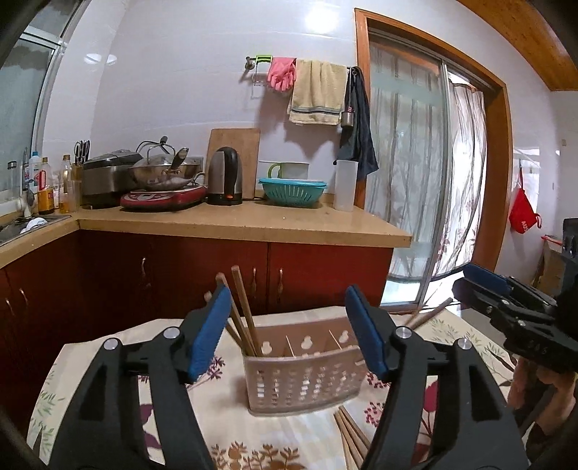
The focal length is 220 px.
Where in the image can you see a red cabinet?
(217,268)

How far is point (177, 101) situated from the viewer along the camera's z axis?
95.3cm

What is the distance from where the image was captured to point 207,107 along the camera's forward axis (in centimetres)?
98.0

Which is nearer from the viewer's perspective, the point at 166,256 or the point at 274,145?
the point at 166,256

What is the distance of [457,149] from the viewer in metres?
1.266

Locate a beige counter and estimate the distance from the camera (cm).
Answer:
(235,221), 61.8 cm

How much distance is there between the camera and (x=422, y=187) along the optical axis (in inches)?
52.27

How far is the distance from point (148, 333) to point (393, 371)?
513mm

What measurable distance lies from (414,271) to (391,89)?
1326 mm

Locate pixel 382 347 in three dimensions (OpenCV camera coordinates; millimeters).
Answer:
(36, 44, 73)

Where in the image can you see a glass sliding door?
(415, 181)

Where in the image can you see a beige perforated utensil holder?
(303, 376)

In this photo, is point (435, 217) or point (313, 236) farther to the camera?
point (435, 217)

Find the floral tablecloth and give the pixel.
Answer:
[73,367]

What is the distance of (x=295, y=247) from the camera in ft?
1.961

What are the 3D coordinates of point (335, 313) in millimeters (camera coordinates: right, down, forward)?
(123, 214, 557)

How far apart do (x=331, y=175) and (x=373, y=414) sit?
1.042m

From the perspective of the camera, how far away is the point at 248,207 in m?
0.828

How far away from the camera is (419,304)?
1.474 meters

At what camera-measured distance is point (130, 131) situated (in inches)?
38.27

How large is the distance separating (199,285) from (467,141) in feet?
6.786

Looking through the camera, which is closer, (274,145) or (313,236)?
(313,236)
